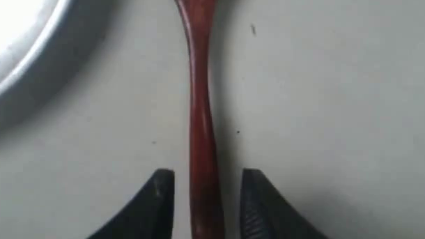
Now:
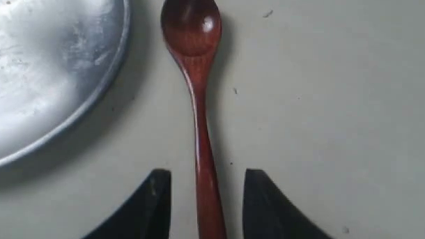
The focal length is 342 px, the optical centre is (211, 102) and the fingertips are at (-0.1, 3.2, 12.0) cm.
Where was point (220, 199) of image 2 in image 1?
[218, 183]
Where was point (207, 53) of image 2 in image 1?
out of view
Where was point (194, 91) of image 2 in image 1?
[192, 36]
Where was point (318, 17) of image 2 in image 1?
out of view
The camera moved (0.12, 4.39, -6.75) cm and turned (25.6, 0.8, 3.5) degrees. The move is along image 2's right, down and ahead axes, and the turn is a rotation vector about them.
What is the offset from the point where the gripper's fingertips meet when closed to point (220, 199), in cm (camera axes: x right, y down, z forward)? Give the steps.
In image 1: (218, 183)
Lens distortion: small
Corrected for the turn = (218, 183) rotated by (-25.6, -0.8, -3.5) degrees = (226, 377)
Shift in y = 377 − 199 = 178 px
Pixels from centre = 377 − 102 = 275 px
Depth = (focal length × move down − pixels from centre × move ahead) / shift = (342 × 4.39 − 275 × (-6.75)) / 178 = (1501.38 − (-1856.25)) / 178 = 3357.63 / 178 = 18.9 cm
Right of the camera = (x − centre x) × depth / focal length = (220 − 211) × 18.9 / 342 = 0.5 cm
Down from the camera = (y − centre y) × depth / focal length = (199 − 102) × 18.9 / 342 = 5.4 cm
Offset = (right, down, depth) − fingertips = (0.5, 5.4, 18.9) − (-0.1, 3.2, 12.0) = (0.6, 2.2, 6.9) cm
Between the fingers? no
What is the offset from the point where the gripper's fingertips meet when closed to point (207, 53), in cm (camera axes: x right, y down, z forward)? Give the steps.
In image 1: out of view, so can't triangulate
Estimated depth ≈ 21.9 cm
Right of the camera = (x − centre x) × depth / focal length = (207 − 211) × 21.9 / 342 = -0.3 cm
Down from the camera = (y − centre y) × depth / focal length = (53 − 102) × 21.9 / 342 = -3.1 cm
Offset = (right, down, depth) − fingertips = (-0.3, -3.1, 21.9) − (-0.1, 3.2, 12.0) = (-0.2, -6.3, 9.9) cm
Between the fingers? no
